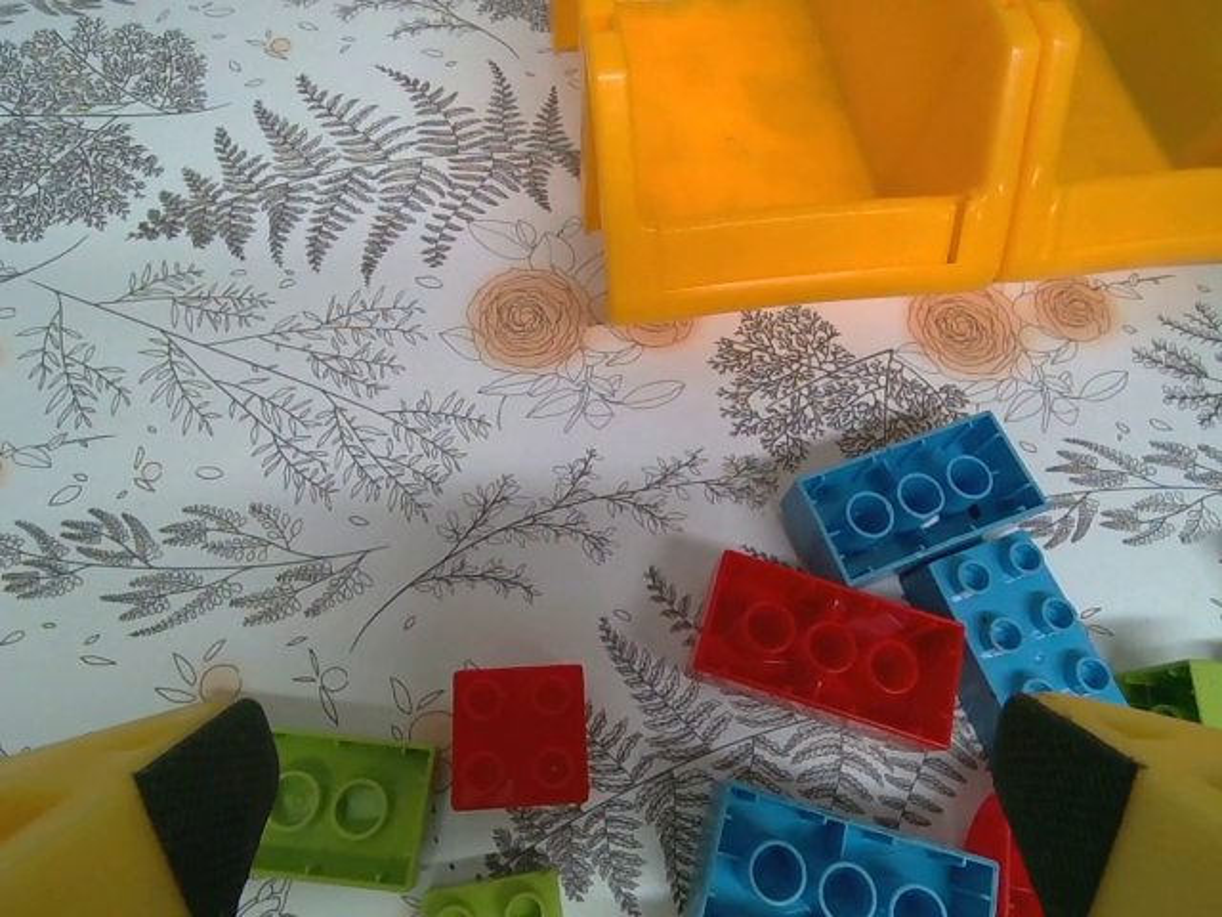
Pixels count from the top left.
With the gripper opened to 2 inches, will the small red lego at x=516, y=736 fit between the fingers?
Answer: Yes
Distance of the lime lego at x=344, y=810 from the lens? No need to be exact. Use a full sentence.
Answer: Along the camera's viewing axis, the lime lego at x=344, y=810 is 7 inches out.
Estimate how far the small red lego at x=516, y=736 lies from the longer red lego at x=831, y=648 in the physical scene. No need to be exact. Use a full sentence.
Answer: The 3D distance between the longer red lego at x=831, y=648 and the small red lego at x=516, y=736 comes to 3 inches.
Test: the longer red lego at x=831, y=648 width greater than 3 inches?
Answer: No
